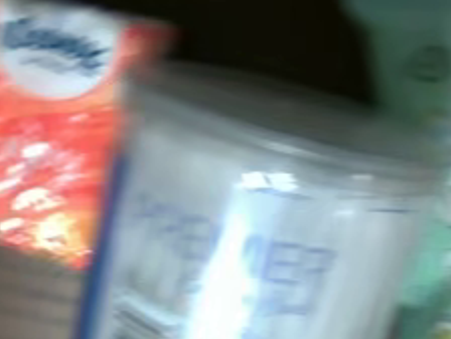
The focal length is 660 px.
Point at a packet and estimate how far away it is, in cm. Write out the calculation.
Pixel: (57, 49)
Edges: (8, 245), (78, 5)
Apparent span = √((78 − 8)² + (245 − 5)²) = 250 px
True span ≈ 7.1 cm
Distance = focal length × true span / apparent span = 660 × 7.1 / 250 = 18.7 cm
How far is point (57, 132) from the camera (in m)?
0.178
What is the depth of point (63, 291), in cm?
22.6
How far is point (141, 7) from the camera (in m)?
0.197
